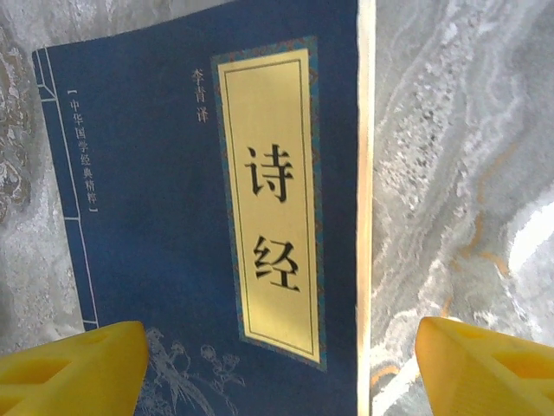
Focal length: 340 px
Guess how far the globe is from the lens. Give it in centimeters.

not visible

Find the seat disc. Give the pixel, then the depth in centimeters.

can't see any seat disc

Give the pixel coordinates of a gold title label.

(270, 221)

